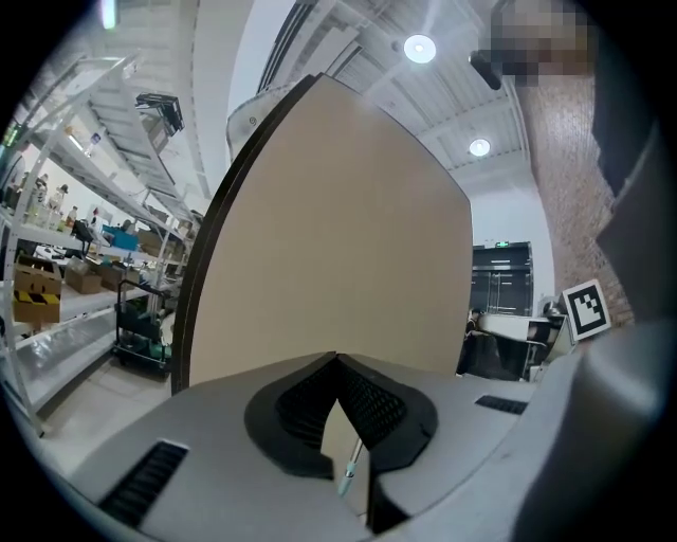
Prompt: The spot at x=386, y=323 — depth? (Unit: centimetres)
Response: I'd estimate 35.4 cm.

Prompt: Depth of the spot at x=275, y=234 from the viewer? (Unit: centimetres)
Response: The depth is 25.1 cm.

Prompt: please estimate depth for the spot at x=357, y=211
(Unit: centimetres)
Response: The camera is 33.0 cm from the spot at x=357, y=211.

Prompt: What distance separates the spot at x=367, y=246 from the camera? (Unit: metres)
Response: About 0.338 m.

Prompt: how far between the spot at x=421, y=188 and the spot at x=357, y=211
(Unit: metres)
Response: Roughly 0.302 m in a straight line.

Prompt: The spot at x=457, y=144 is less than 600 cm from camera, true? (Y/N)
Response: Y

